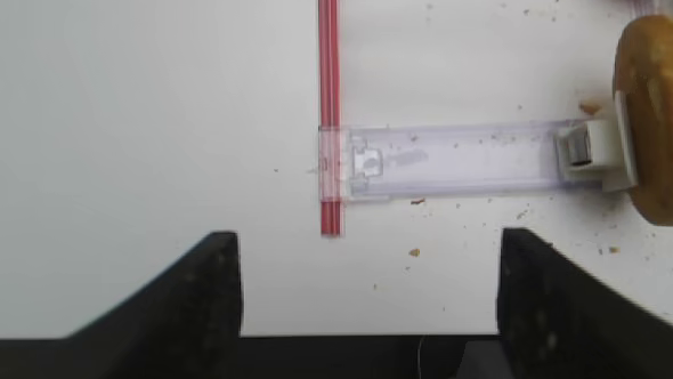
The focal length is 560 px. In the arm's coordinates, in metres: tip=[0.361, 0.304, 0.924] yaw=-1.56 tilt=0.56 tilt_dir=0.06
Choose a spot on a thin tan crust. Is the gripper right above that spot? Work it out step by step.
Thin tan crust: at (657, 70)
Where the gripper would land: (375, 256)
Error right in the image: about 0.104 m
Error up in the image: about 0.067 m
Image right, in the arm's axes = (cos(yaw), sin(yaw)) = (cos(-1.56), sin(-1.56)) = (0.011, -1.000)
Image up, in the arm's axes = (-sin(yaw), cos(yaw)) = (1.000, 0.011)
Move = error right * image right + error up * image up = 0.104 * (0.011, -1.000) + 0.067 * (1.000, 0.011) = (0.068, -0.103) m
Goal = tip + move = (0.361, 0.304) + (0.068, -0.103) = (0.429, 0.201) m
Length of the move = sqrt(0.068^2 + (-0.103)^2) = 0.123 m
Lined up (within 0.02 m)? 0.123 >= 0.02, so no
